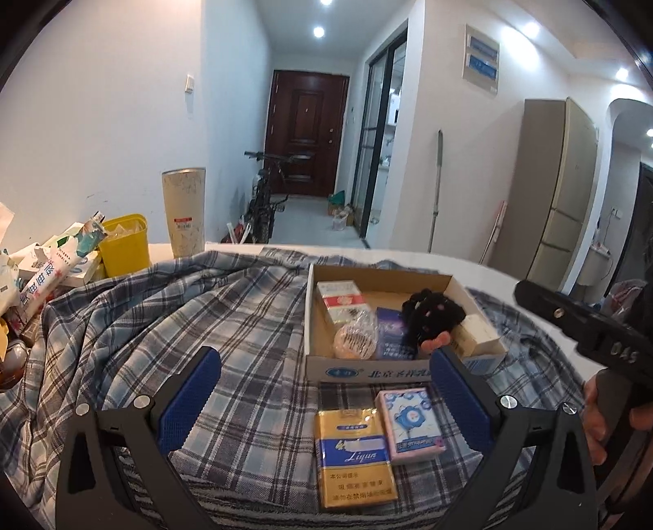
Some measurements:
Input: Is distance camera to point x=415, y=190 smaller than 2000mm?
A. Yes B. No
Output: A
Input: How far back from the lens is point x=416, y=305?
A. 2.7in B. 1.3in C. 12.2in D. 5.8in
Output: C
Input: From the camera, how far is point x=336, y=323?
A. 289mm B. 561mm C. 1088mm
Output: A
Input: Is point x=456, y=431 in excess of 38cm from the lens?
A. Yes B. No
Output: B
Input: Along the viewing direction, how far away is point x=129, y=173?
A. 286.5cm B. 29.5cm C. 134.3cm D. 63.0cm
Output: D
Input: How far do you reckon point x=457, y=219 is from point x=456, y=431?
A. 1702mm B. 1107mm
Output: A
